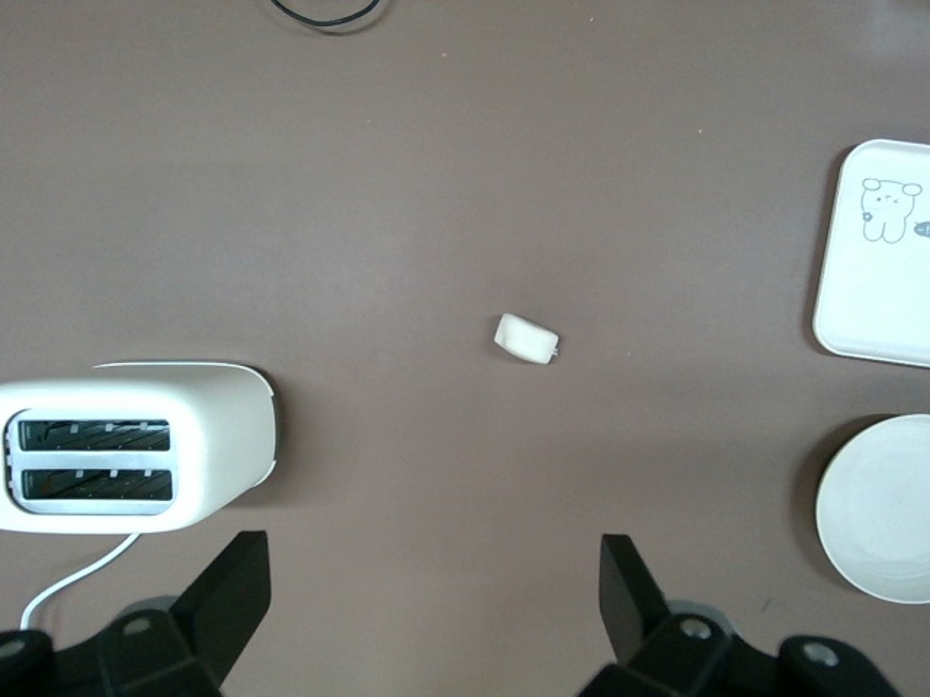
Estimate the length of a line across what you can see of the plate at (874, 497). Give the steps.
Physical size ≈ 17.7 cm
Edge pixels: (873, 427), (873, 594)
Size in pixels = 594 - 427 = 167 px
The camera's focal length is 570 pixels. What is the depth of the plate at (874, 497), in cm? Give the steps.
Distance from the camera = focal length · physical size / size in pixels = 570 · 17.7 / 167 = 60.4 cm
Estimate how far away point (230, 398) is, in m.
0.519
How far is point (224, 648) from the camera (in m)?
0.125
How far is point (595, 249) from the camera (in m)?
0.592
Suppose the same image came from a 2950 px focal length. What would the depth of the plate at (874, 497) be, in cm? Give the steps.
Distance from the camera = focal length · physical size / size in pixels = 2950 · 17.7 / 167 = 312.7 cm
